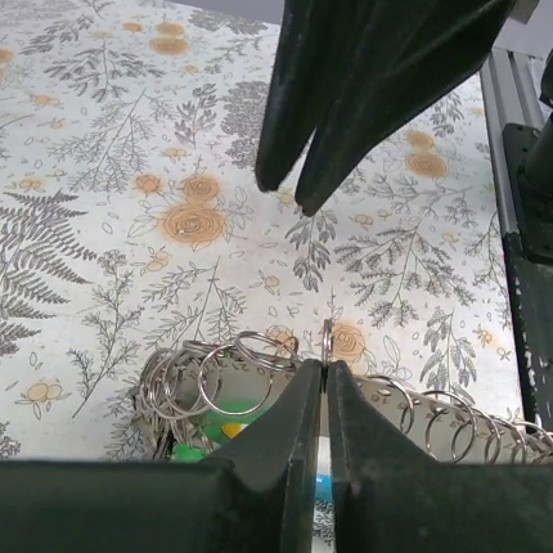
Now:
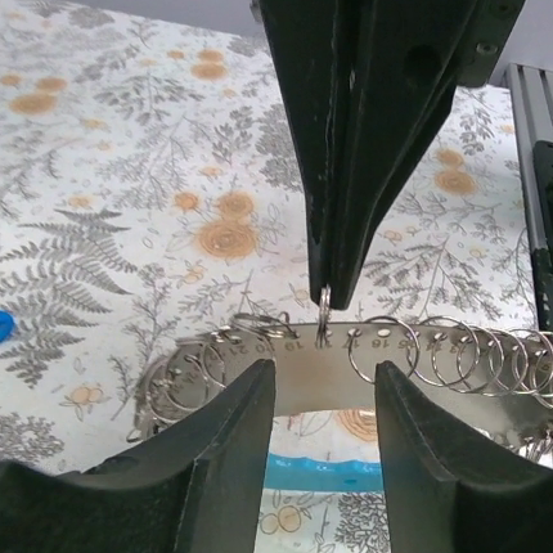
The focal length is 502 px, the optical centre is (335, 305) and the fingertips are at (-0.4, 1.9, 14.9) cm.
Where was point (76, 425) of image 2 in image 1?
[34, 424]
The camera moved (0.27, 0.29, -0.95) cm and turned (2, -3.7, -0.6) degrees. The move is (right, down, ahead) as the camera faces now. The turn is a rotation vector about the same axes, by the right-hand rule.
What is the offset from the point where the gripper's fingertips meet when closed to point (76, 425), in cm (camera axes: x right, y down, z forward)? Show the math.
In image 1: (34, 424)
Lens distortion: small
With the camera's turn undone = (34, 424) rotated by (-2, 3.7, 0.6) degrees = (73, 435)
Shift in y = 435 - 425 = 10 px
Pixels from centre = 435 - 305 = 130 px
Depth = (focal length * move down - pixels from centre * move ahead) / shift = (502 * 0.29 - 130 * (-0.95)) / 10 = (145.58 - (-123.5)) / 10 = 269.08 / 10 = 26.9 cm
Right of the camera ~ -14.0 cm
Down from the camera ~ 6.5 cm
Offset = (right, down, depth) - fingertips = (-14.0, 6.5, 26.9) - (-0.4, 1.9, 14.9) = (-13.6, 4.6, 12.0) cm
Is that point where the fingertips would close? no
